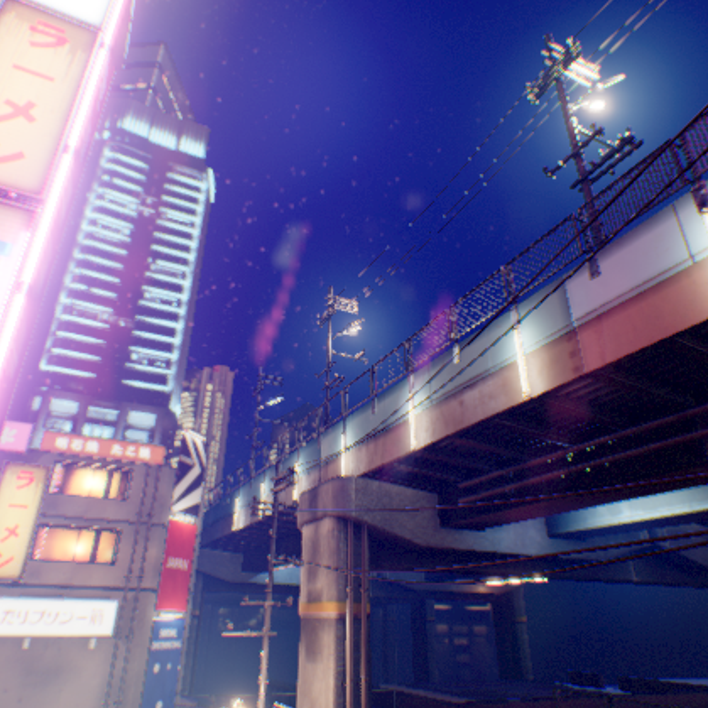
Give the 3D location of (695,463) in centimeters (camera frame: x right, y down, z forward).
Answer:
(789, 252, 1287)

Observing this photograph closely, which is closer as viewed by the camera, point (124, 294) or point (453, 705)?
point (453, 705)

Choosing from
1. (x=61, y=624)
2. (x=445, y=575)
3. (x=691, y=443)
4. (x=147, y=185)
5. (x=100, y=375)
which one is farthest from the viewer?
(x=147, y=185)

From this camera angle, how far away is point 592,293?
39.4ft

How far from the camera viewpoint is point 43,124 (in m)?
7.10

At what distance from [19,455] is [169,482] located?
7.24 m

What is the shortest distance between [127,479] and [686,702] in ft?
113

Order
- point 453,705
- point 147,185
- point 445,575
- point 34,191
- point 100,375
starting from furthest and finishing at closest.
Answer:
point 147,185 → point 100,375 → point 445,575 → point 453,705 → point 34,191

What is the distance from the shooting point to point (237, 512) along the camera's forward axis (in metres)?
33.6

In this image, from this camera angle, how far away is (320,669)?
18.5m

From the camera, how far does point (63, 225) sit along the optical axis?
2067cm

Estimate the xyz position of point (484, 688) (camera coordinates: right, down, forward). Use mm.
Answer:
(9541, 24645, 41205)

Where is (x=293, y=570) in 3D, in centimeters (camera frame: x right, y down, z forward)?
(-493, 1721, 4377)

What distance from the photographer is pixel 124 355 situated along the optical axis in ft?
190

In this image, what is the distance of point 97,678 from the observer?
79.1 feet

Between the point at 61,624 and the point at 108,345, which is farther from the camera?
the point at 108,345

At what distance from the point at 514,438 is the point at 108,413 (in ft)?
160

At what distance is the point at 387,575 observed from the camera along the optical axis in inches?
1864

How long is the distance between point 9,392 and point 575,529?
2145 cm

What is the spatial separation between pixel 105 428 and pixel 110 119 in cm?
4143

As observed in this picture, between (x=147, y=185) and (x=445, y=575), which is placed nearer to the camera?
(x=445, y=575)

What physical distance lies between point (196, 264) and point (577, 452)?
58.5m

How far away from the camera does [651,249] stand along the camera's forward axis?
10888 mm
